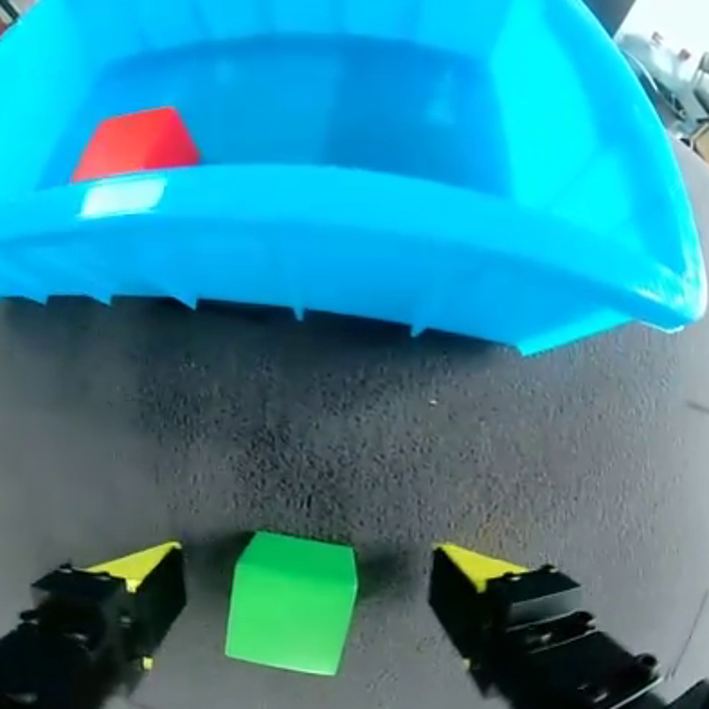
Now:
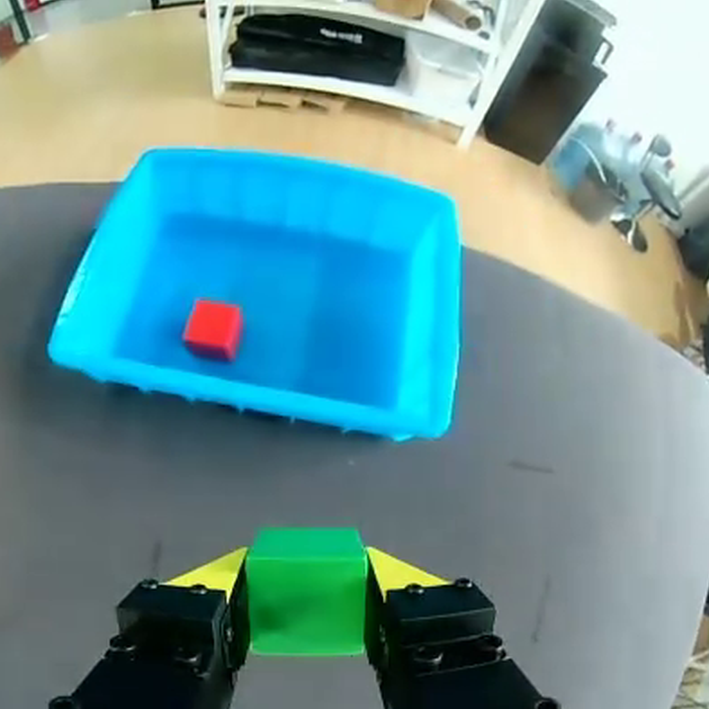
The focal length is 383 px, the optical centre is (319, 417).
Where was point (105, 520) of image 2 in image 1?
[6, 520]
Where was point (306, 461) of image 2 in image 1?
[332, 396]
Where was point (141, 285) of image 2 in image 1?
[54, 148]
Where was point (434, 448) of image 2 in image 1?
[585, 366]
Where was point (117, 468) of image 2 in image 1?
[11, 434]
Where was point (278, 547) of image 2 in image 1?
moved
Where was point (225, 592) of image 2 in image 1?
on the gripper
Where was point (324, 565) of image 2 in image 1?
moved
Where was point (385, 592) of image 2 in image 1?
on the gripper
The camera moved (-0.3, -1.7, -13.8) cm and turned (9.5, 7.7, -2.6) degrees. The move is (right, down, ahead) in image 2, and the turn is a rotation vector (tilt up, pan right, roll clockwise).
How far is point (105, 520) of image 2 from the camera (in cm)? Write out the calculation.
Match in image 1: (6, 520)
Lens distortion: too large to triangulate
Estimated depth ≈ 23.0 cm
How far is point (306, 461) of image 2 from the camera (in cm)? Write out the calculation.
Match in image 1: (332, 396)
Lens distortion: small
Without the rotation = (332, 396) rotated by (-9.5, -7.7, 2.6) degrees = (280, 459)
Disparity in x = 280 - 306 = -26 px
Pixels from centre = 280 - 319 = -39 px
Depth = (focal length · move right - pixels from centre · move ahead) / disparity = (383 · (-0.3) - (-39) · (-13.8)) / (-26) = (-114.9 - 538.2) / (-26) = -653.1 / (-26) = 25.1 cm
